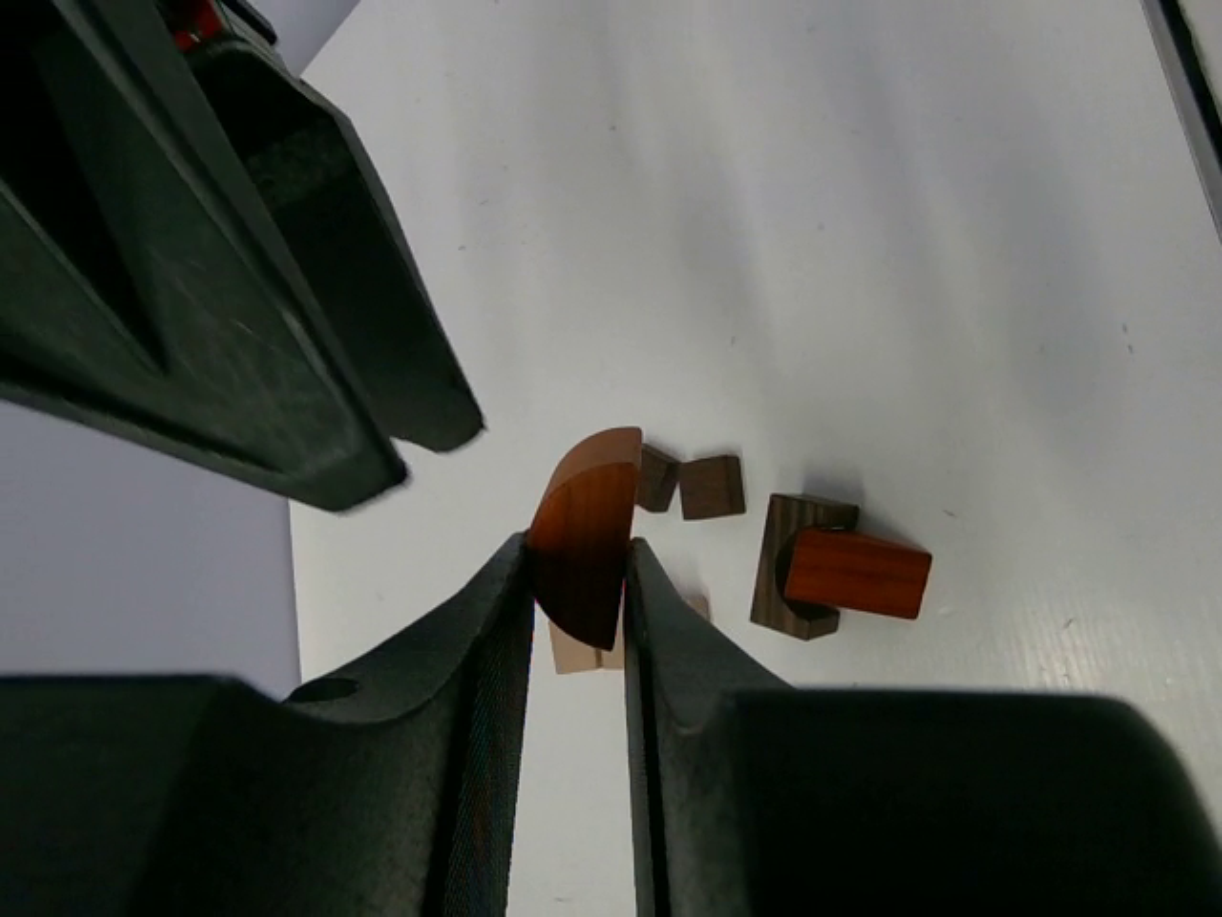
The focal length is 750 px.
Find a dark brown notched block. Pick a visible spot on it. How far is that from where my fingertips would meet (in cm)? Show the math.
Where the fingertips would meet: pixel (578, 552), depth ~ 14.9 cm
Dark brown notched block: pixel (659, 469), depth ~ 39.9 cm
Forward = object depth - fingertip depth = 39.9 - 14.9 = 25.0 cm
Right of the fingertips ~ 3.3 cm
Down from the fingertips ~ -1.5 cm
Straight-line distance = sqrt(forward**2 + right**2 + down**2) = sqrt(25.0**2 + 3.3**2 + (-1.5)**2) = 25.3 cm
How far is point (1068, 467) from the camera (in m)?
0.283
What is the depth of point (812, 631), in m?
0.327
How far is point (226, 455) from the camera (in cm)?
11.0
